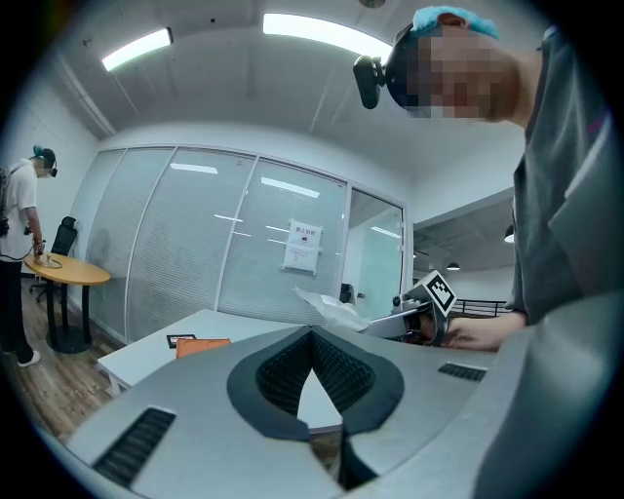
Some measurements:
Question: Need depth of point (200,280) from the camera. Roughly is fine.
Answer: 4 feet

Question: Looking from the camera, how much further away is point (203,265) than point (242,350)? Roughly is fine.
Answer: 4 feet

Question: Need depth of point (277,172) from the camera. Roughly is fine.
Answer: 5 feet

Question: Let me know the depth of point (433,170). Roughly is fine.
Answer: 5 feet

Question: From the camera, how far is point (268,122)? Roughly is fine.
Answer: 5 feet

Question: Please tell me the depth of point (292,238) as seen from the camera. Roughly is fine.
Answer: 5 feet

Question: How far is point (292,238) located from point (200,280)? Roughly is fine.
Answer: 3 feet

